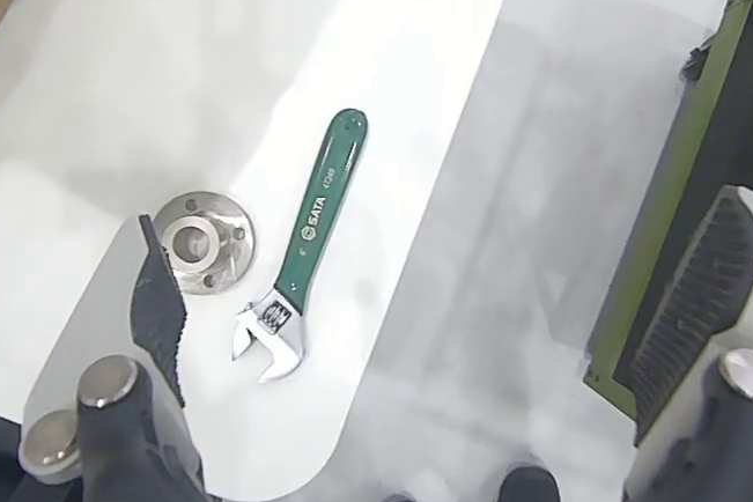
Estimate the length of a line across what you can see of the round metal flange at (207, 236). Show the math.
Physical size ≈ 5.6 cm
Opposite edges: (190, 192), (228, 287)
Size in the image = √((228 - 190)² + (287 - 192)²) = 102 px
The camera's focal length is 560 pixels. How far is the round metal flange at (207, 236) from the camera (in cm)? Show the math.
Distance = focal length × physical size / size in the image = 560 × 5.6 / 102 = 30.7 cm
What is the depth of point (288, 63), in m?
0.31
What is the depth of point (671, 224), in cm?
80.5
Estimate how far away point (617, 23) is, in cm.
96.3
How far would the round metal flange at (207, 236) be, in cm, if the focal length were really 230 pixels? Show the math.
Distance = focal length × physical size / size in the image = 230 × 5.6 / 102 = 12.6 cm
